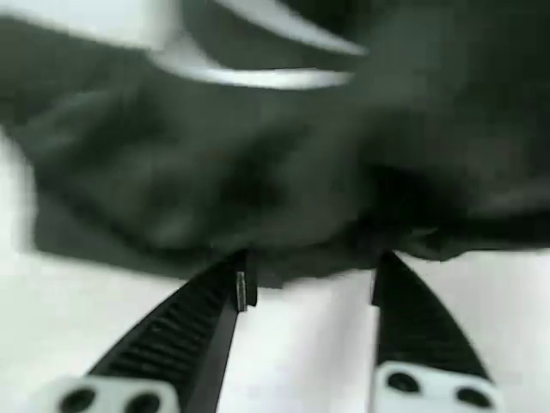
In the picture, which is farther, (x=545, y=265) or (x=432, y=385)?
(x=545, y=265)

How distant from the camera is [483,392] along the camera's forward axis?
0.07 meters

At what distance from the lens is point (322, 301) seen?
0.15m

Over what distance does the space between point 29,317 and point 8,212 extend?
1.76 inches

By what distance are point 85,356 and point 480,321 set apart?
0.526ft

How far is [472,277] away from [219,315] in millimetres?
100

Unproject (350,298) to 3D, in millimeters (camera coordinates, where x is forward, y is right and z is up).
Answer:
(151, 29, -36)

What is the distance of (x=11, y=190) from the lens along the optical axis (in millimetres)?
153

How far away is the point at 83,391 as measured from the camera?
73 millimetres

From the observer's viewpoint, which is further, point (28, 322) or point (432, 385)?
point (28, 322)

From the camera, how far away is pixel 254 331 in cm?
15.6

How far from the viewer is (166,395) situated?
0.07m

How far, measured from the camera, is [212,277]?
0.11 m

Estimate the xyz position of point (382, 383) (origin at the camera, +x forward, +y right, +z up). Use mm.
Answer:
(74, 21, -34)

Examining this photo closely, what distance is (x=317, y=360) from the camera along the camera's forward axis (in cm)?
15.6

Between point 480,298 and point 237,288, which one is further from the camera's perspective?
point 480,298

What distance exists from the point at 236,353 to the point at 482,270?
10.1cm
